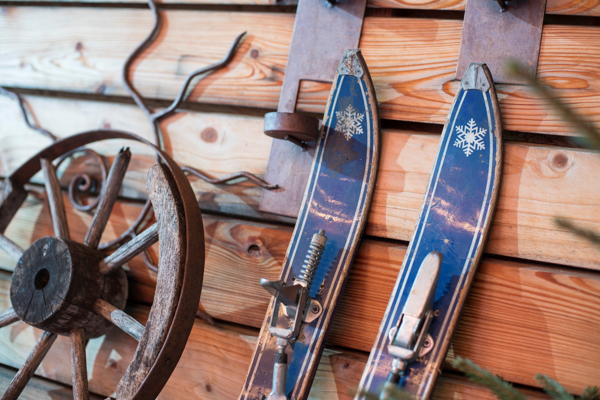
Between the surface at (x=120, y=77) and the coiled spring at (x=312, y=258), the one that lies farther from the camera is the surface at (x=120, y=77).
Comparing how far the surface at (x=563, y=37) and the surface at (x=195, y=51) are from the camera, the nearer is the surface at (x=563, y=37).
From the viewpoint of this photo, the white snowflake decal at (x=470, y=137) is 0.87 m away.
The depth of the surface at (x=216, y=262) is 1.01 m.
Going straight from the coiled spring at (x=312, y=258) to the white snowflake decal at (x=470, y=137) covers 0.28 m.
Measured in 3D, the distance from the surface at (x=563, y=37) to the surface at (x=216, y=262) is 0.63 m.
